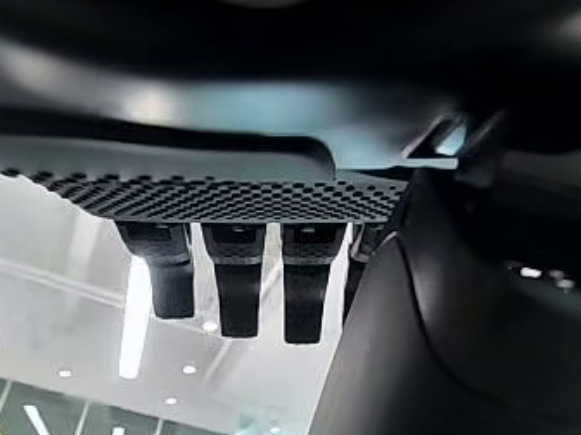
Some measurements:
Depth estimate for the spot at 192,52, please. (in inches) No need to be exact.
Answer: It's 2 inches away.
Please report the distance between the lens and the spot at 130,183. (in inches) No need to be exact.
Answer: That's 3 inches.
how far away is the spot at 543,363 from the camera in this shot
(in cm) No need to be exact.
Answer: Estimated at 5 centimetres.
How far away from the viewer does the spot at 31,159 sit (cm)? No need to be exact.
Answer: It's about 7 centimetres away.
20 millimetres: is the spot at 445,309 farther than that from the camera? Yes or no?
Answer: Yes
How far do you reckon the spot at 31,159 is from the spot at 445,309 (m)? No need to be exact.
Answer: About 0.05 metres apart.
